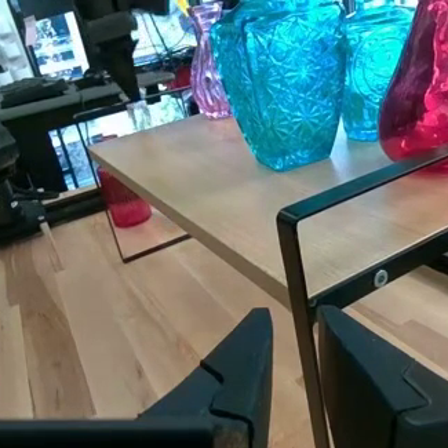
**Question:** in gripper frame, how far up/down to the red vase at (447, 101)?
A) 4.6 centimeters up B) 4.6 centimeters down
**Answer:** A

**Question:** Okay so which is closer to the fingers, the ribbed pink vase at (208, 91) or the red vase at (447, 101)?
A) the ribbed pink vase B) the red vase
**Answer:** B

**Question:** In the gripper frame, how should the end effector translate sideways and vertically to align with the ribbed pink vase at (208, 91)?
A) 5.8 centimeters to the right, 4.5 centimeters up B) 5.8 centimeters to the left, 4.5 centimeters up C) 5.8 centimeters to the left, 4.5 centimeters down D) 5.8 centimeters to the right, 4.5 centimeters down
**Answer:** B

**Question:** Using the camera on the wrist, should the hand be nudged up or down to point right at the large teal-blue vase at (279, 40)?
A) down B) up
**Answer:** B

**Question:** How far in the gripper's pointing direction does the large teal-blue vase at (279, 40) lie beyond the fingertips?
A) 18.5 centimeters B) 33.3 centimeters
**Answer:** A

